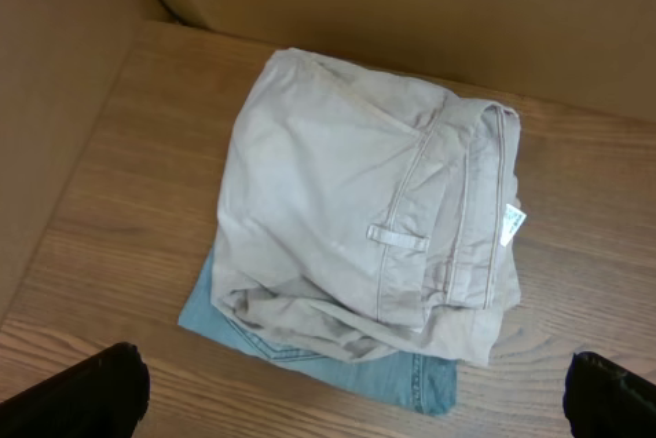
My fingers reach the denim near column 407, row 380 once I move forty-four millimetres to the right, two hundred thirty-three millimetres down and two hundred fourteen millimetres forward.
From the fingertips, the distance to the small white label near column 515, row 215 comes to three hundred fifty-four millimetres.
